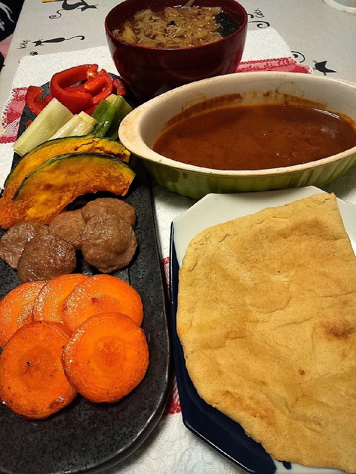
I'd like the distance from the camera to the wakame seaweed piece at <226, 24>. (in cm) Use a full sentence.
Along the camera's viewing axis, the wakame seaweed piece at <226, 24> is 41.3 cm out.

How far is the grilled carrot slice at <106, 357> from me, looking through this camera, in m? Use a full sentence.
Seen from the camera, the grilled carrot slice at <106, 357> lies at a depth of 0.281 m.

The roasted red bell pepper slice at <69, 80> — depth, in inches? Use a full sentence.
Along the camera's viewing axis, the roasted red bell pepper slice at <69, 80> is 17.4 in out.

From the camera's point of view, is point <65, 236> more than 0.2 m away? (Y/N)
Y

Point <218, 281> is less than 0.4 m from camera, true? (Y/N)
Y

